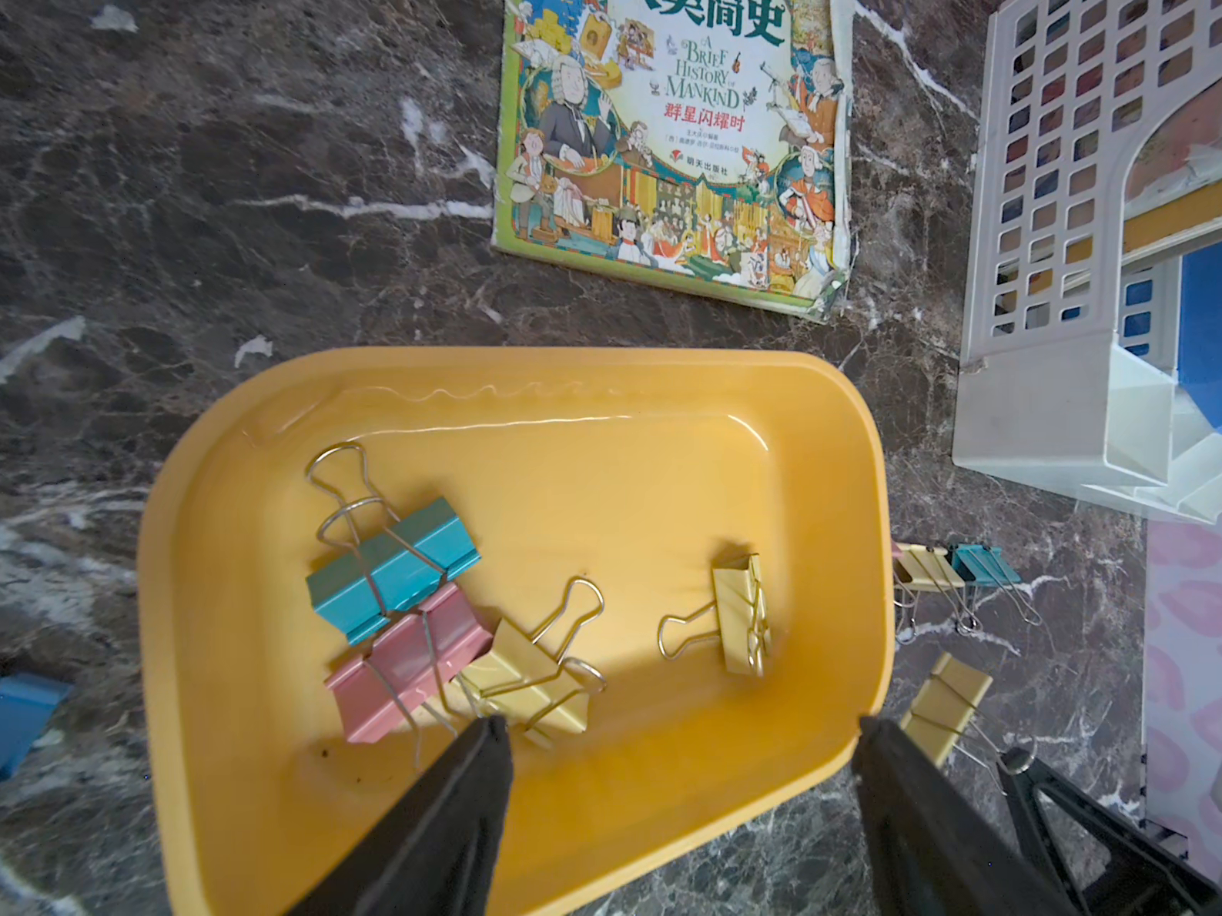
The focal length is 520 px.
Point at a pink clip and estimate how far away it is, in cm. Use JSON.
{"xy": [460, 638], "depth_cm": 18.3}
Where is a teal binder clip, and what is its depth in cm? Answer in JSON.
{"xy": [393, 567], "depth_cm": 17.8}
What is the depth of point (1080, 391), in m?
0.294
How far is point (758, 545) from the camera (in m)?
0.272
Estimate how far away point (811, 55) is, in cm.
28.5
